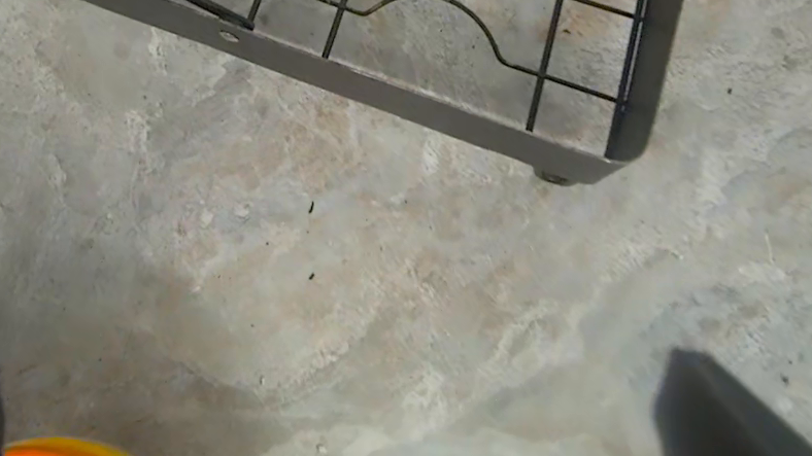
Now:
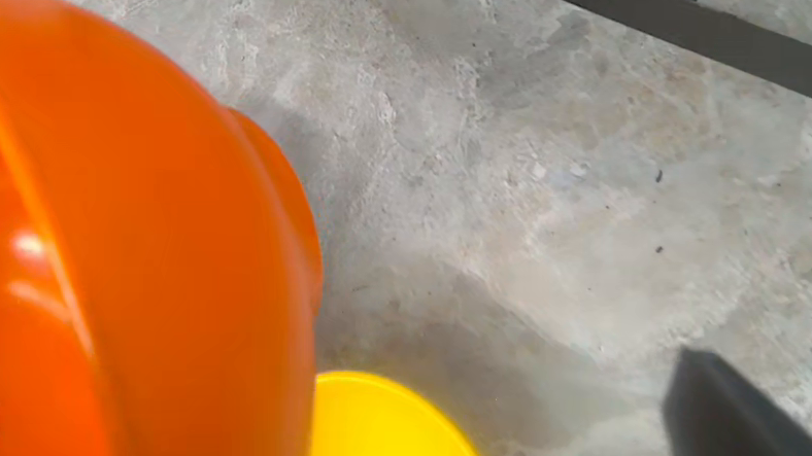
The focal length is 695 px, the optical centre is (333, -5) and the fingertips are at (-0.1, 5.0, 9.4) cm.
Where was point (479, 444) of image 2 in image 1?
out of view
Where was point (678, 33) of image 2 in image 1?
[313, 79]
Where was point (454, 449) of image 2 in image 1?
out of view
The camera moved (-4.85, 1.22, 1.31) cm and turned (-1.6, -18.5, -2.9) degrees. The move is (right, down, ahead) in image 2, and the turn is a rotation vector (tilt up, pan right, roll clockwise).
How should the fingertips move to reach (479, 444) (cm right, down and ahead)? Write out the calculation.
Match in image 1: out of view, so can't triangulate
Depth by eye ≈ 27.4 cm
Right of the camera ≈ 5.8 cm
Down from the camera ≈ 16.7 cm
From the fingertips = (right, down, depth) - fingertips = (5.8, 16.7, 27.4) - (-0.1, 5.0, 9.4) = (5.9, 11.7, 18.0) cm
Between the fingers? no
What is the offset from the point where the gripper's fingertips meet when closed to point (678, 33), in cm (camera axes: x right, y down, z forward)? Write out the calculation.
Match in image 1: (313, 79)
Lens distortion: small
Without the rotation = (313, 79) rotated by (1.6, 18.5, 2.9) degrees = (539, 67)
Parallax in x = 539 - 678 = -139 px
Pixels from centre = 539 - 333 = 206 px
Depth = (focal length × move right - pixels from centre × move ahead) / parallax = (695 × (-4.85) - 206 × 1.31) / (-139) = (-3370.75 - 269.86) / (-139) = -3640.61 / (-139) = 26.2 cm
Right of the camera = (x - centre x) × depth / focal length = (678 - 333) × 26.2 / 695 = 13.0 cm
Down from the camera = (y - centre y) × depth / focal length = (33 - (-5)) × 26.2 / 695 = 1.4 cm
From the fingertips = (right, down, depth) - fingertips = (13.0, 1.4, 26.2) - (-0.1, 5.0, 9.4) = (13.1, -3.6, 16.8) cm
Between the fingers? no
